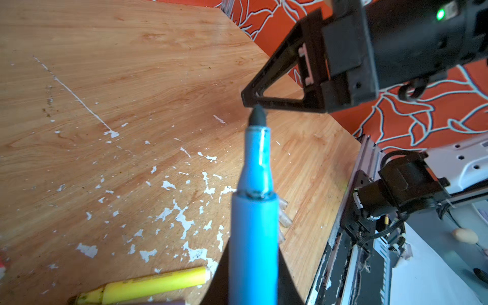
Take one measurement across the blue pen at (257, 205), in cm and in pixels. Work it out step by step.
Actual size ≈ 1.4 cm
Opposite edges: (231, 205), (279, 205)
Size in the image = 279 - 231 = 48 px
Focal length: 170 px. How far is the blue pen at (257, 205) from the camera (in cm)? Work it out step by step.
Depth = focal length · actual size / size in the image = 170 · 1.4 / 48 = 5.0 cm
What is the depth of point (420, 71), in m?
0.109
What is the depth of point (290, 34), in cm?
13.2
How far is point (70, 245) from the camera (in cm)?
17.2
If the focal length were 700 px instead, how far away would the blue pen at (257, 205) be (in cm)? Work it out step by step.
Depth = focal length · actual size / size in the image = 700 · 1.4 / 48 = 20.4 cm
